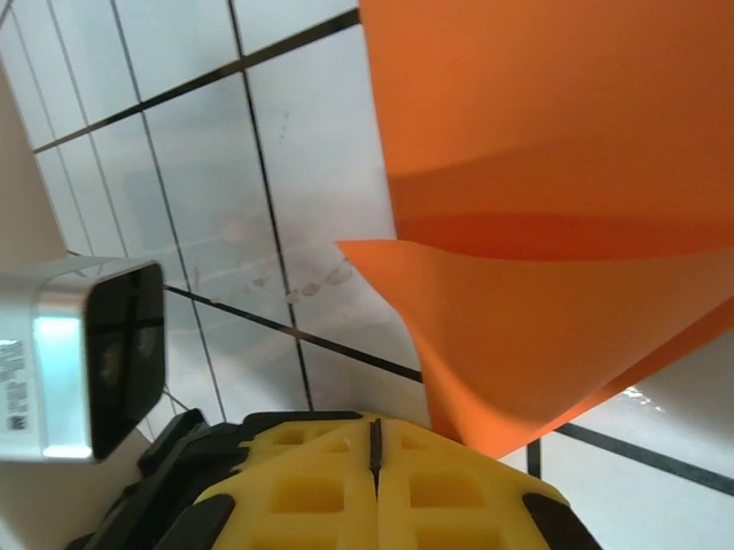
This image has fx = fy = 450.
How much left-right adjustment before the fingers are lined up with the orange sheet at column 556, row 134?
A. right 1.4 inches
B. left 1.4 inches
A. right 1.4 inches
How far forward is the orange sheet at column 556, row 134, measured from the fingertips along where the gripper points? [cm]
2.3 centimetres
